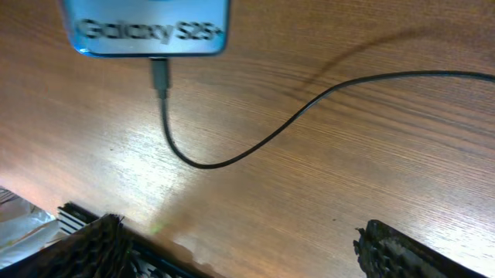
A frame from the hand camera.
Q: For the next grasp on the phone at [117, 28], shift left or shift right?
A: For the phone at [117, 28], it's left.
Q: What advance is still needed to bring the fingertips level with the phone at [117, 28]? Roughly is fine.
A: Around 6cm forward.
